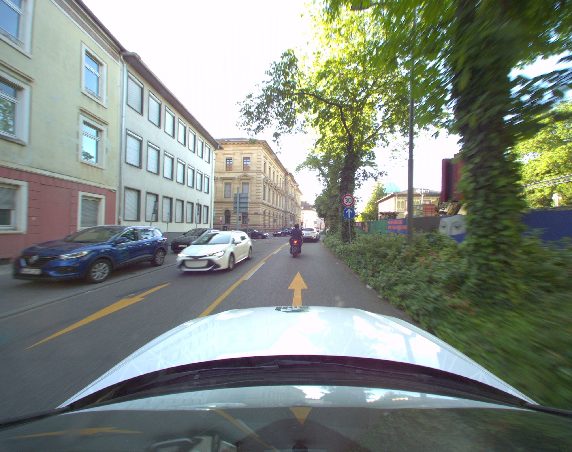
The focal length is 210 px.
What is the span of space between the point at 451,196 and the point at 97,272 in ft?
28.2

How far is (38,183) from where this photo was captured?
27.5 feet

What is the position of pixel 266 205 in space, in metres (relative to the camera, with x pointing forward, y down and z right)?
(41.22, -3.74, -4.46)

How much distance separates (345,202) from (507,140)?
762 cm

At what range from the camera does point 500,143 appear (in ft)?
9.90

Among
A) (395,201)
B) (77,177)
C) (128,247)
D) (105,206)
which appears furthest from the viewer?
(395,201)

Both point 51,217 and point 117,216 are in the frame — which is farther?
point 117,216

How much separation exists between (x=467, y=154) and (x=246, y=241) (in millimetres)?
8281

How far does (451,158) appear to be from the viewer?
3.24 meters

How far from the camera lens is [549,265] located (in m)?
3.73

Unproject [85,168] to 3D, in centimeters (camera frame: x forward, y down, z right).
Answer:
(1040, -267, -993)

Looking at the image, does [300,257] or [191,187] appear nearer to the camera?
[300,257]

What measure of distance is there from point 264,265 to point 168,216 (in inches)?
515

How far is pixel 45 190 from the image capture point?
8.67 m

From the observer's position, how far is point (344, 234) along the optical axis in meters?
11.6

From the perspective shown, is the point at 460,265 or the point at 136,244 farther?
the point at 136,244

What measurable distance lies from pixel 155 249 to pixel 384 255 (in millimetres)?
8430

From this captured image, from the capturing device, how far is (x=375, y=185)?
73017mm

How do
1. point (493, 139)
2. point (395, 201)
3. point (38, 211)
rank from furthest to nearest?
point (395, 201), point (38, 211), point (493, 139)

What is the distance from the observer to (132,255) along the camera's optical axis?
23.9 feet

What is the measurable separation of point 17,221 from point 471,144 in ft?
44.8

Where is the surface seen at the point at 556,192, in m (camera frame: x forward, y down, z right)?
(27.73, -4.13, 34.48)

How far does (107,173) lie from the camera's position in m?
11.7
